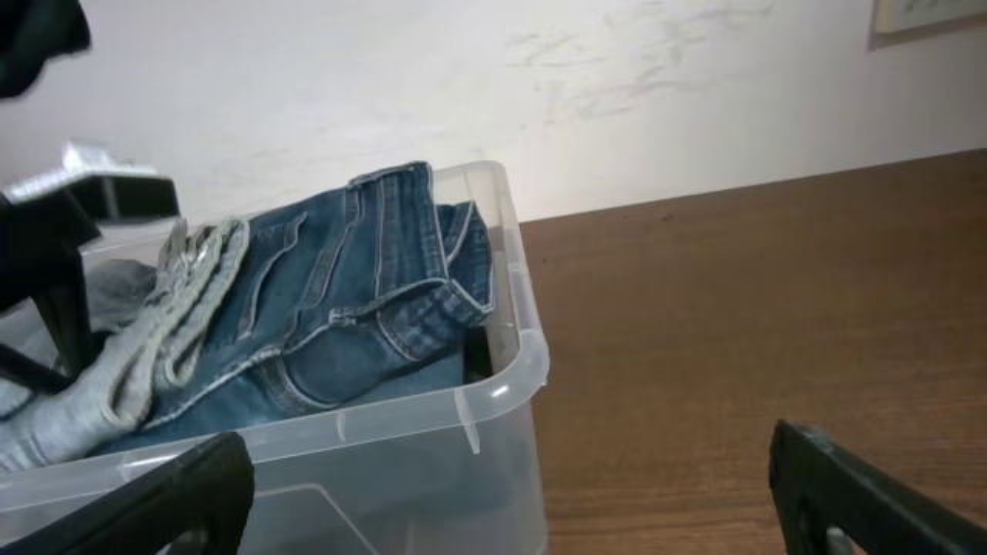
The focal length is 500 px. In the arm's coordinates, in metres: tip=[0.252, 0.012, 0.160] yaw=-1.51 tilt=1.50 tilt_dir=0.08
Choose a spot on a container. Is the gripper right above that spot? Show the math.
Container: pixel (509, 370)
Where the gripper would land: below the image
Offset right in the image ~ -0.001 m
Offset up in the image ~ 0.074 m
Image right, in the arm's axes = (cos(yaw), sin(yaw)) = (cos(-1.51), sin(-1.51)) = (0.061, -0.998)
Image up, in the arm's axes = (-sin(yaw), cos(yaw)) = (0.998, 0.061)
Move = offset right * image right + offset up * image up = -0.001 * (0.061, -0.998) + 0.074 * (0.998, 0.061) = (0.074, 0.006) m
New position = tip + move = (0.252, 0.012) + (0.074, 0.006) = (0.326, 0.018) m
Length of the move = sqrt(0.074**2 + 0.006**2) = 0.074 m
Lined up (within 0.02 m)? 0.074 >= 0.02, so no
